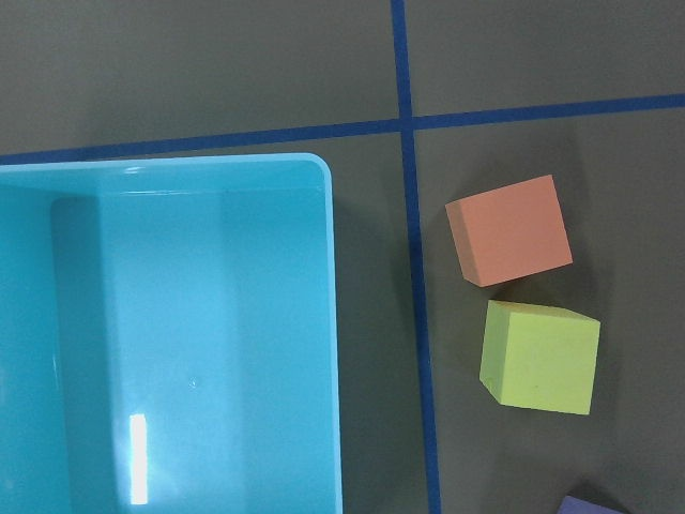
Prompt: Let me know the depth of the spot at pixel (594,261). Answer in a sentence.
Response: The spot at pixel (594,261) has a depth from the camera of 38.9 centimeters.

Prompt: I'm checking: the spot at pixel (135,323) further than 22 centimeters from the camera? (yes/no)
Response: Yes

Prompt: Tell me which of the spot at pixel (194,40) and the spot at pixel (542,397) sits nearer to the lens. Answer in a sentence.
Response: Weighing the spot at pixel (194,40) against the spot at pixel (542,397) for camera distance, the nearer is the spot at pixel (542,397).

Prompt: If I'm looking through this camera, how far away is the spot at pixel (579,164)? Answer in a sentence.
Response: The camera sees the spot at pixel (579,164) at a depth of 38.4 centimeters.

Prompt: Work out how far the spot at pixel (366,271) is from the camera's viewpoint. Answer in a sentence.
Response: Seen from the camera, the spot at pixel (366,271) lies at a depth of 39.8 centimeters.

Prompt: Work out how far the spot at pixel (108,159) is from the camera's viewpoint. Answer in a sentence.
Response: The distance from the camera to the spot at pixel (108,159) is 40.1 centimeters.

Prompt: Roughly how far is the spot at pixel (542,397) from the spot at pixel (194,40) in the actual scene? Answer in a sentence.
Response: The direct distance between the spot at pixel (542,397) and the spot at pixel (194,40) works out to 37.1 centimeters.

